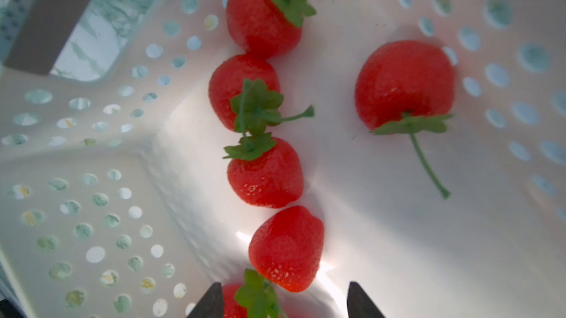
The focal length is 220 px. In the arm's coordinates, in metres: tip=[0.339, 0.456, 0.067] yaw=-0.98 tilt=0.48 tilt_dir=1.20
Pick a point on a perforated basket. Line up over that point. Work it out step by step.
Perforated basket: pixel (123, 223)
Where the gripper would land: (292, 264)
Error right in the picture ~ -0.124 m
Error up in the picture ~ 0.009 m
Picture right, in the arm's axes = (cos(yaw), sin(yaw)) = (cos(-0.98), sin(-0.98)) = (0.557, -0.830)
Picture up, in the arm's axes = (-sin(yaw), cos(yaw)) = (0.830, 0.557)
Move = error right * picture right + error up * picture up = -0.124 * (0.557, -0.830) + 0.009 * (0.830, 0.557) = (-0.062, 0.108) m
Goal = tip + move = (0.339, 0.456) + (-0.062, 0.108) = (0.277, 0.564) m
Distance to move = sqrt((-0.062)**2 + 0.108**2) = 0.125 m
Lined up to begin with (within 0.02 m)? 0.125 >= 0.02, so no
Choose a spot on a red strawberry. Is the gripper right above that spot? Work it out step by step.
Red strawberry: pixel (287, 242)
Where the gripper would land: (292, 264)
Error right in the picture ~ -0.004 m
Error up in the picture ~ 0.010 m
Picture right, in the arm's axes = (cos(yaw), sin(yaw)) = (cos(-0.98), sin(-0.98)) = (0.557, -0.830)
Picture up, in the arm's axes = (-sin(yaw), cos(yaw)) = (0.830, 0.557)
Move = error right * picture right + error up * picture up = -0.004 * (0.557, -0.830) + 0.010 * (0.830, 0.557) = (0.006, 0.009) m
Goal = tip + move = (0.339, 0.456) + (0.006, 0.009) = (0.345, 0.465) m
Distance to move = sqrt(0.006**2 + 0.009**2) = 0.011 m
Lined up (within 0.02 m)? 0.011 < 0.02, so yes
